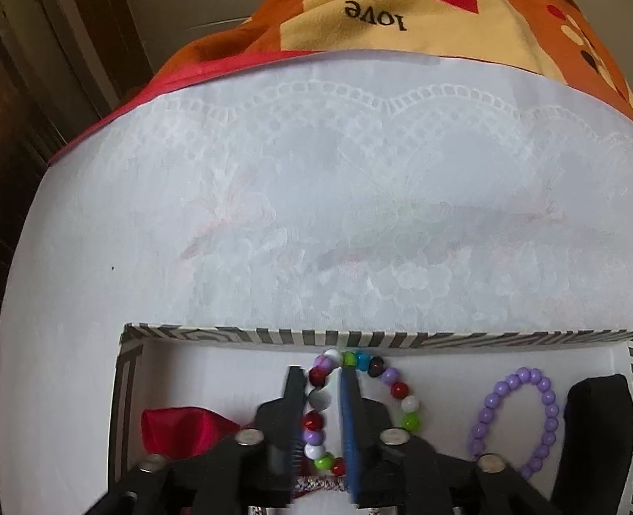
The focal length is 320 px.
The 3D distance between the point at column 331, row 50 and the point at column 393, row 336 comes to 20 centimeters.
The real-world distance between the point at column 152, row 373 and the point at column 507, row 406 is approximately 21 centimeters.
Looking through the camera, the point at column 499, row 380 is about 15 centimeters away.
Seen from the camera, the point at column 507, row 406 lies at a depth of 14 centimeters.
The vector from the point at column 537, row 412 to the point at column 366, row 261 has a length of 14 centimeters.
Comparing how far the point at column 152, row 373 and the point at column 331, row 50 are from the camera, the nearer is the point at column 152, row 373.
